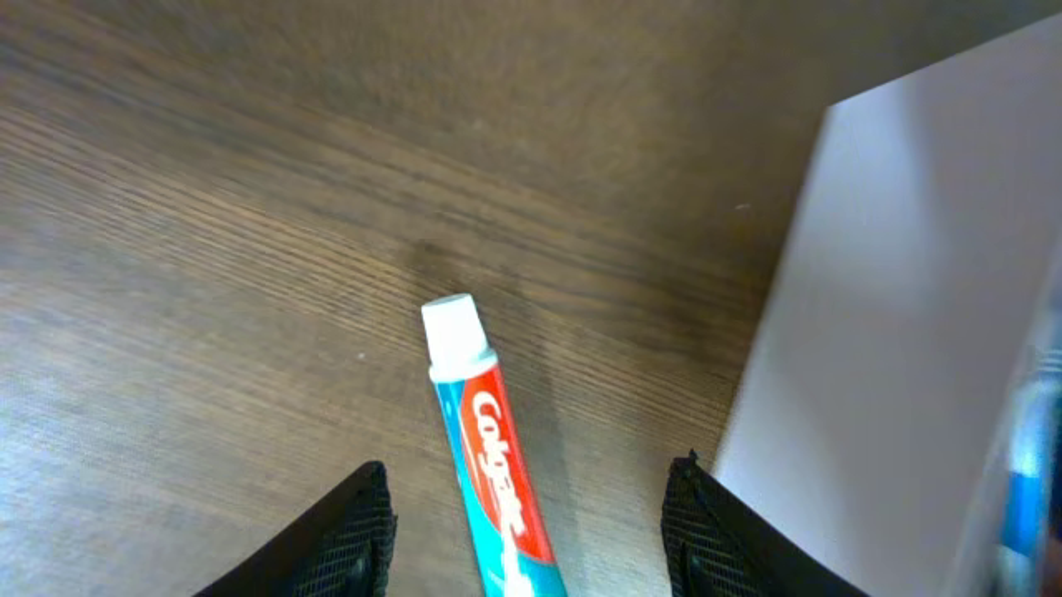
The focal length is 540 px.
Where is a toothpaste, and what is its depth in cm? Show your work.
Location: (515, 553)
Opposite edges: (455, 460), (517, 442)
Size in pixels = √((517 - 455)² + (460 - 442)²) = 65 px
Actual size ≈ 1.9 cm
Depth = focal length · actual size / size in pixels = 540 · 1.9 / 65 = 15.8 cm
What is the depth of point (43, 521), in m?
0.163
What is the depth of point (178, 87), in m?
0.162
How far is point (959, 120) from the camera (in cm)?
14.2
